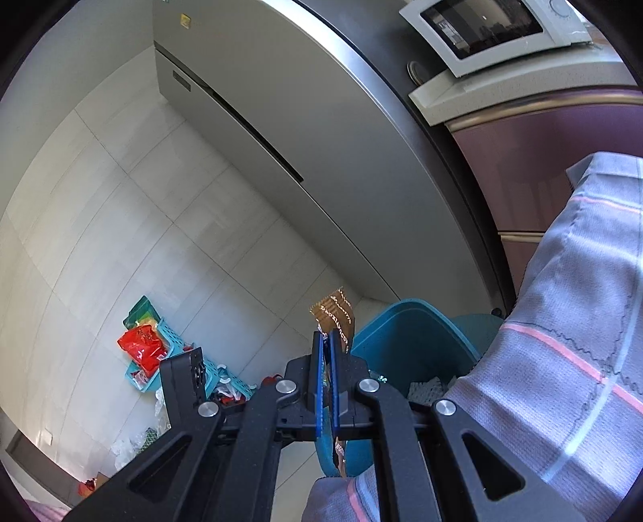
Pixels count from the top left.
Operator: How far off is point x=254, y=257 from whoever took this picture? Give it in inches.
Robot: 50
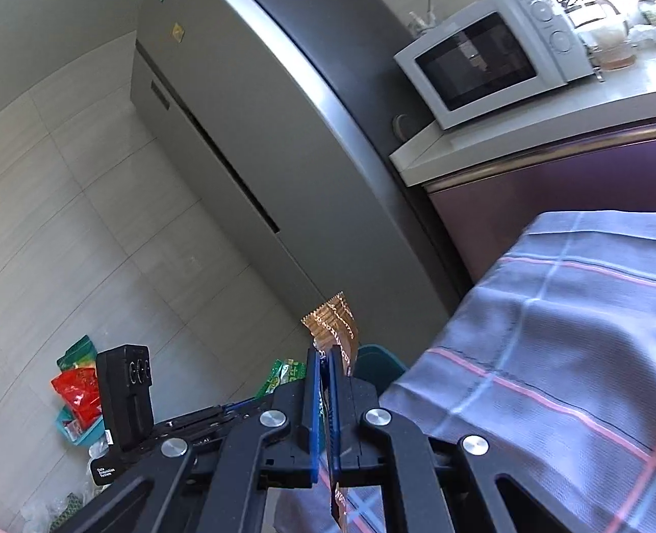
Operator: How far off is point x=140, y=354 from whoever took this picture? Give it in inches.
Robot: 10
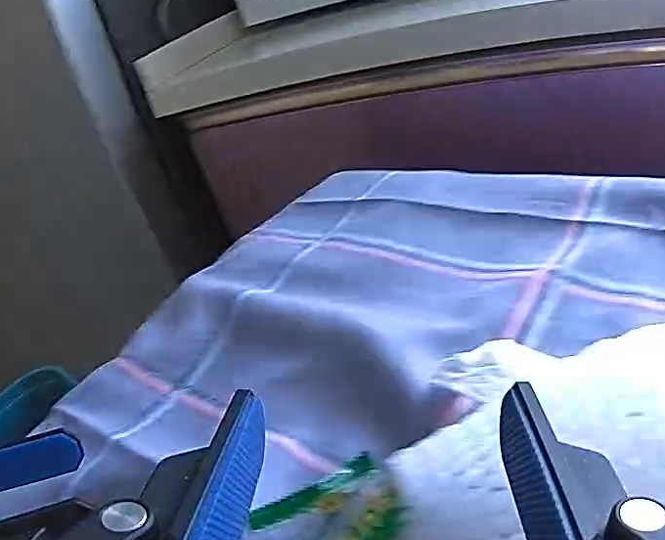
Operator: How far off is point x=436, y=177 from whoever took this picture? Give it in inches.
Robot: 17
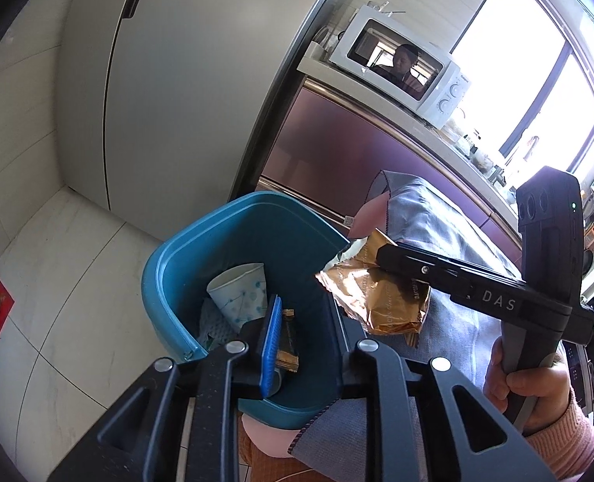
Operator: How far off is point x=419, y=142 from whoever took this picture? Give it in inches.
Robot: 22
